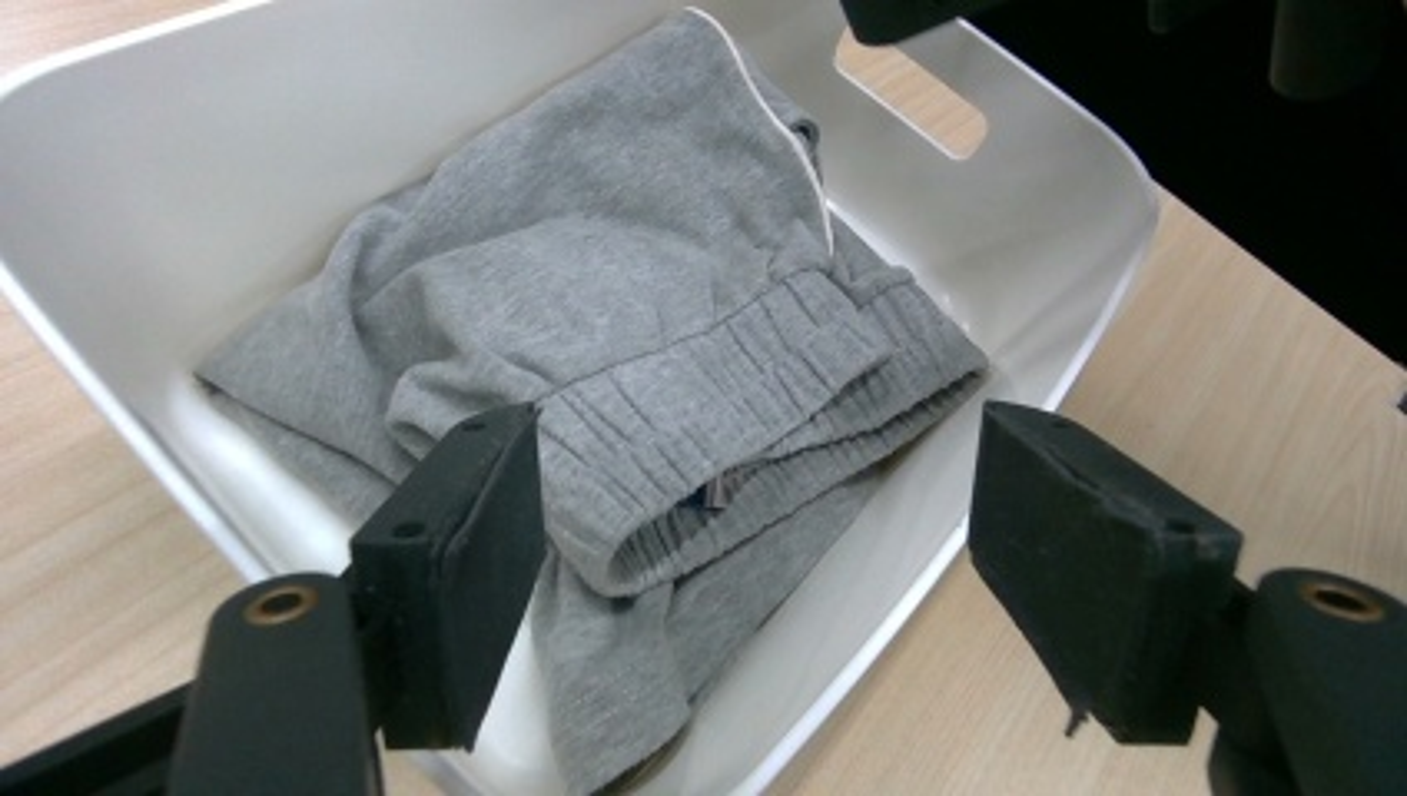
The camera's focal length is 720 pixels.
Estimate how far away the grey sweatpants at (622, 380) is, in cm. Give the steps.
Actual size: about 17.3 cm
Edges: (435, 171), (802, 582)
Size in pixels = sqrt((802 - 435)^2 + (582 - 171)^2) = 551 px
Distance from the camera = focal length * actual size / size in pixels = 720 * 17.3 / 551 = 22.6 cm
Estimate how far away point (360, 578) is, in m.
0.07
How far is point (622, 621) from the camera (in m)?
0.18
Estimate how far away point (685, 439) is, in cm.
19.3
